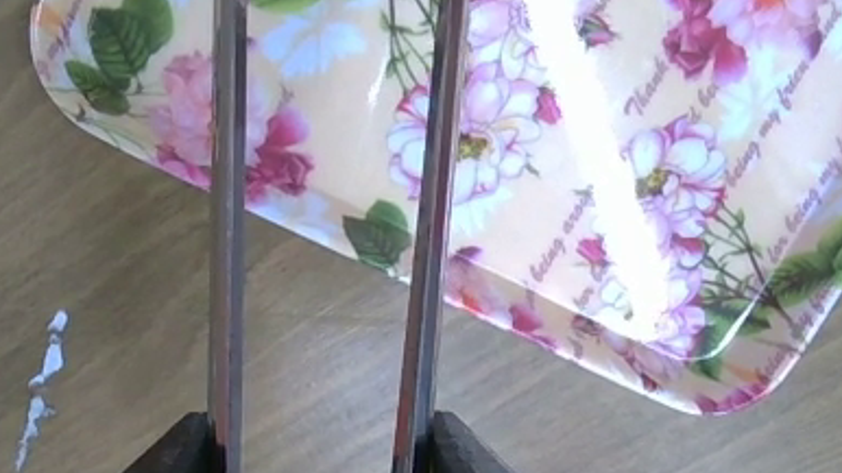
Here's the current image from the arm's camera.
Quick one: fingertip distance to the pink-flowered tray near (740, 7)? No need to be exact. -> Roughly 16 centimetres.
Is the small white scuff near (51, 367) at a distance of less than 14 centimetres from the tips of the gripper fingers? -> yes
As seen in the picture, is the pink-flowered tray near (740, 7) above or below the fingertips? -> Above.
